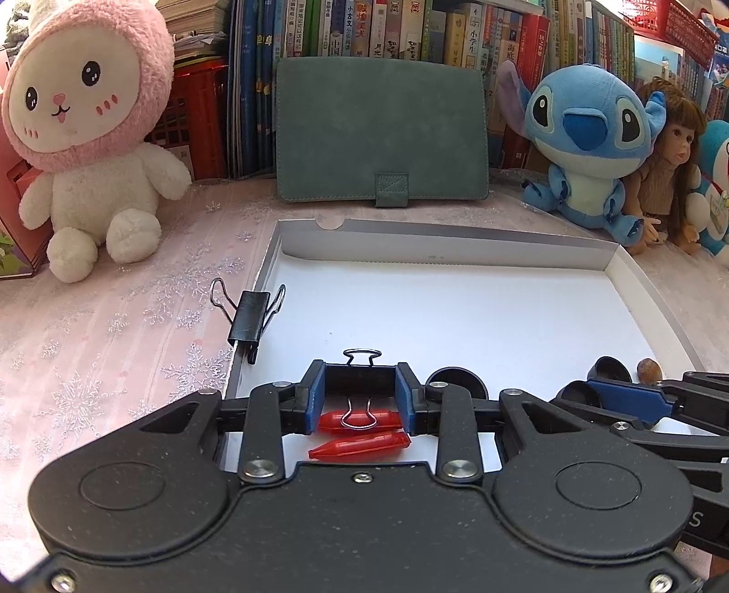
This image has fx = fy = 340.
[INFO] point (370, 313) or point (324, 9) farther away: Point (324, 9)
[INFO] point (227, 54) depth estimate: 0.28 metres
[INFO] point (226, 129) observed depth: 0.33 metres
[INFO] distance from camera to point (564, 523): 0.04 metres
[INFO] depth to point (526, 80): 0.32 metres
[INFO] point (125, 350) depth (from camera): 0.18 metres
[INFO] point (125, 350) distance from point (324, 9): 0.36 metres
